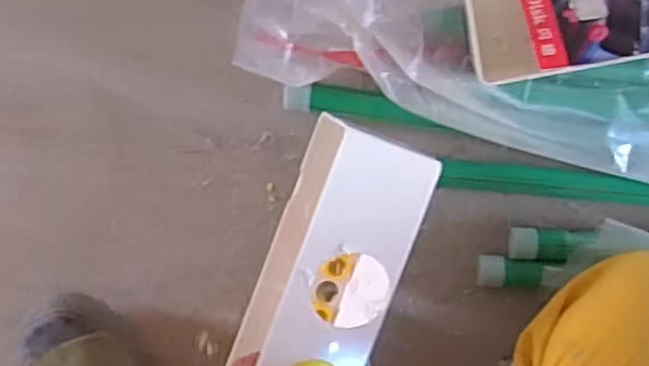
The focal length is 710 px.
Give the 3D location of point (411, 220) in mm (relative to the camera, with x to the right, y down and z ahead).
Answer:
(60, 26, 490)

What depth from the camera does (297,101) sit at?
59.1cm

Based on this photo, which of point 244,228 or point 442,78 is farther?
point 244,228

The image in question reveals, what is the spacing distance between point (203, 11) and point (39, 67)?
145 millimetres

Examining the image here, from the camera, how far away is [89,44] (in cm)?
62.4

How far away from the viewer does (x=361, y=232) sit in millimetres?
487

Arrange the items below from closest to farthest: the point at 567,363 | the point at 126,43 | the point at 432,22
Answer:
the point at 567,363, the point at 432,22, the point at 126,43

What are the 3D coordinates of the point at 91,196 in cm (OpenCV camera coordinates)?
(-19.7, 1.1, 64.0)

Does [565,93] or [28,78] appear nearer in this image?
[565,93]

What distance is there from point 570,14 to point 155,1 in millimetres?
338

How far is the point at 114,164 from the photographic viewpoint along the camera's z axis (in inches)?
25.04

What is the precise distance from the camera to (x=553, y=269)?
584 millimetres

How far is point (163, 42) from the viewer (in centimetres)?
61.7

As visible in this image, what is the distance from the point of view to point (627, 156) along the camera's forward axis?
549 mm

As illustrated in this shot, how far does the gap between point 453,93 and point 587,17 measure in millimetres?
119

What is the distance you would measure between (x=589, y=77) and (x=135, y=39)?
0.384m

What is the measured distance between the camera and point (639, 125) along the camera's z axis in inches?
21.96

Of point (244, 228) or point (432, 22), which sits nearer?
point (432, 22)

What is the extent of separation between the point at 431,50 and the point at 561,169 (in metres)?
0.152

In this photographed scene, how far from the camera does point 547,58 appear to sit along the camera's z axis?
1.658ft

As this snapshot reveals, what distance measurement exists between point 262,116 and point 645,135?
0.322 m

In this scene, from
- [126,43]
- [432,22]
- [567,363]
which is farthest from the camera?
[126,43]

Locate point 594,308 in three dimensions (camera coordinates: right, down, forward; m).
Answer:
(0.199, 0.093, 0.504)
